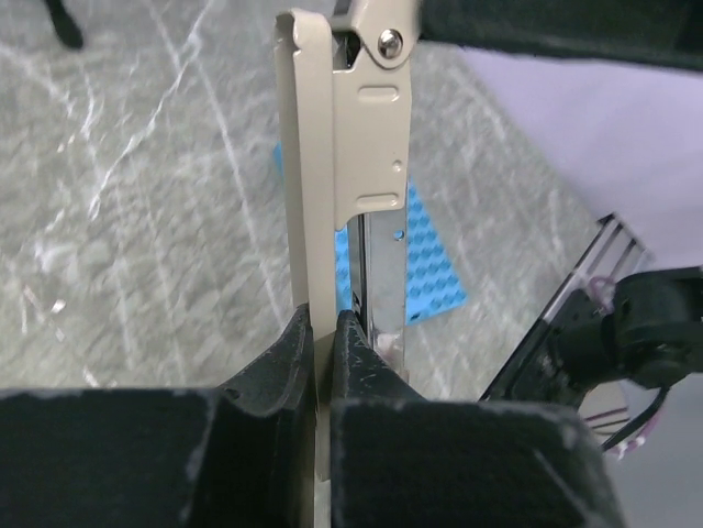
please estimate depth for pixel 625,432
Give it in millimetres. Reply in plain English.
Pixel 625,432 lies at roughly 341 mm from the camera.

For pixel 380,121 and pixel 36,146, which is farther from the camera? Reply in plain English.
Measured from the camera, the farther of pixel 380,121 and pixel 36,146 is pixel 36,146.

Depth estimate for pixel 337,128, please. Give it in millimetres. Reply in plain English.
Along the camera's viewing axis, pixel 337,128 is 101 mm out.

